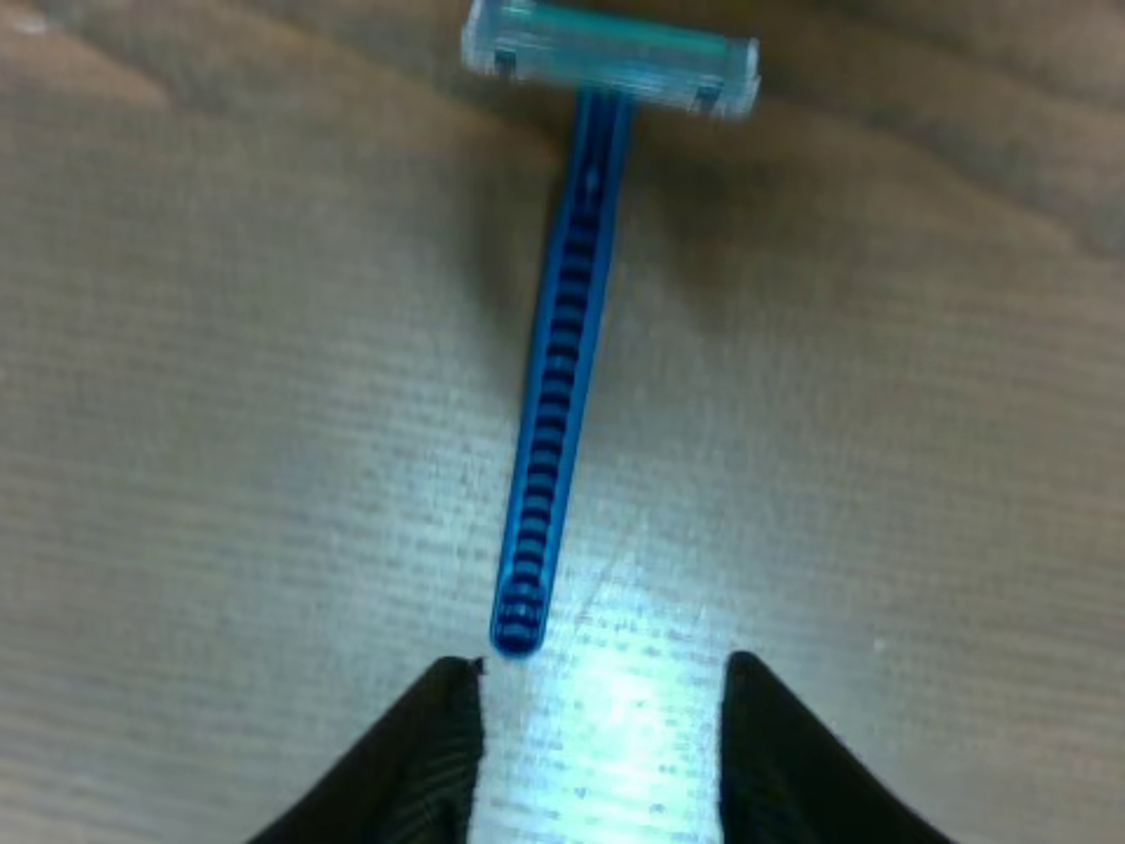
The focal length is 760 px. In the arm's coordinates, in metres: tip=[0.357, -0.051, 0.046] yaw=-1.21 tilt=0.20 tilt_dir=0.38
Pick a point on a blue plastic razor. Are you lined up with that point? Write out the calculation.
Blue plastic razor: pixel (633, 62)
Going straight down, the gripper lands at: (577, 520)
Offset right in the picture ≈ 0.008 m
Offset up in the picture ≈ 0.079 m
Picture right, in the arm's axes = (cos(yaw), sin(yaw)) = (cos(-1.21), sin(-1.21)) = (0.353, -0.936)
Picture up, in the arm's axes = (-sin(yaw), cos(yaw)) = (0.936, 0.353)
Move = offset right × picture right + offset up × picture up = 0.008 × (0.353, -0.936) + 0.079 × (0.936, 0.353) = (0.077, 0.020) m
Target = tip + move = (0.357, -0.051) + (0.077, 0.020) = (0.434, -0.031) m
Length of the move = √(0.077² + 0.020²) = 0.080 m
Lined up (within 0.02 m)? 0.080 ≥ 0.02, so no
